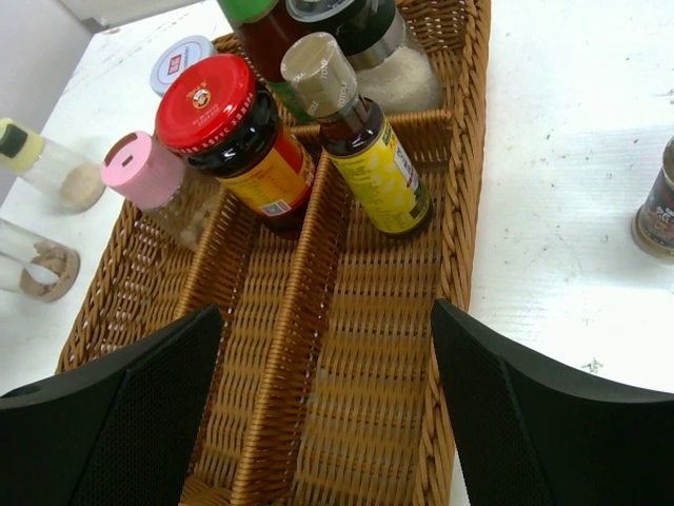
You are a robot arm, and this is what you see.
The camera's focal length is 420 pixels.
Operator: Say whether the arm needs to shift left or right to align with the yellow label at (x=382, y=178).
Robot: right
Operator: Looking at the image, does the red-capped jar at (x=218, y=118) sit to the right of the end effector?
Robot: no
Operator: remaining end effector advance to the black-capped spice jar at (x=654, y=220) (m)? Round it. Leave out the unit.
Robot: 0.07
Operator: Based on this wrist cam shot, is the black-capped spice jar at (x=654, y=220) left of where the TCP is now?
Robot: no
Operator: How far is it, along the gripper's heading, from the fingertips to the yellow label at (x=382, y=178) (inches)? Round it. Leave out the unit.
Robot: 4
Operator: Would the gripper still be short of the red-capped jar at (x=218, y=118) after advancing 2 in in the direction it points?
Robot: yes
